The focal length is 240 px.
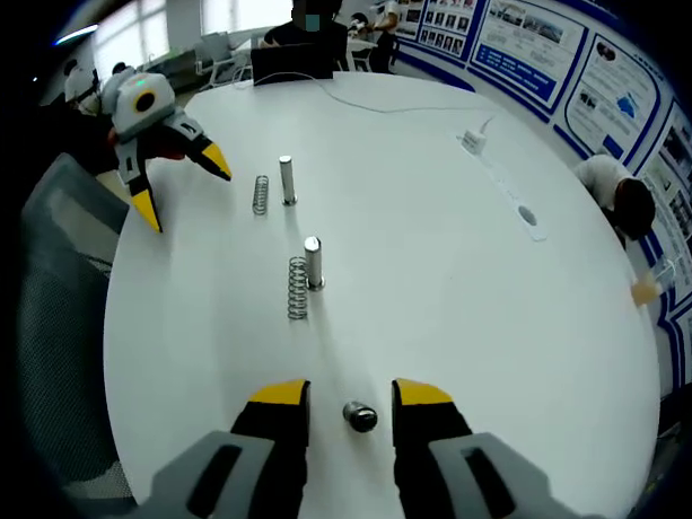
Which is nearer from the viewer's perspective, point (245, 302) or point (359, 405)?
point (359, 405)

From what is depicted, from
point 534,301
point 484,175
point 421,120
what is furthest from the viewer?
point 421,120

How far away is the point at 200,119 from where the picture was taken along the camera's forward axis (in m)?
0.379

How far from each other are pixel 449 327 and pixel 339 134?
31.8 centimetres

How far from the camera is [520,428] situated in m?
0.137

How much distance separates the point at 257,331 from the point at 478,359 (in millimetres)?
193

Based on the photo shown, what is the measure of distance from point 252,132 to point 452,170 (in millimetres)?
329

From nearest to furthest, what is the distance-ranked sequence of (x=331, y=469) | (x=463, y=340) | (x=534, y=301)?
(x=331, y=469)
(x=463, y=340)
(x=534, y=301)

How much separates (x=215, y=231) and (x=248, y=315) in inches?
4.10

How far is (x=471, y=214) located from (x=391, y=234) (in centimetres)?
12.4

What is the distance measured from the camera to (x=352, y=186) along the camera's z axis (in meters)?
0.275

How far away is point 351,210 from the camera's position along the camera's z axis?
0.254 meters

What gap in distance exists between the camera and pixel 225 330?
17.4 cm

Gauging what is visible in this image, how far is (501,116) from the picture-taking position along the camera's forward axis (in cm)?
60.5

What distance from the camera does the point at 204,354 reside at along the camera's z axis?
0.160 meters

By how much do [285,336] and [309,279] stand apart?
5.1 cm

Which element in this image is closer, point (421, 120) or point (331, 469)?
point (331, 469)

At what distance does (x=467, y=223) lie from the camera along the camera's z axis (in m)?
0.264

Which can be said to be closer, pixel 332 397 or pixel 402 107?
pixel 332 397

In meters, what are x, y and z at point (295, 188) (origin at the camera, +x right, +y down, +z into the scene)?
(-0.059, -0.083, 0.265)

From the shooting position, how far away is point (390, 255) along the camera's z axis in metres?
0.227

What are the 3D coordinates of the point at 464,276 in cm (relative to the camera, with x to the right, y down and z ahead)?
(12.1, 1.7, 22.3)

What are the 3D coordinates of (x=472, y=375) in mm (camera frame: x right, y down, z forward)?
(111, 101, 169)
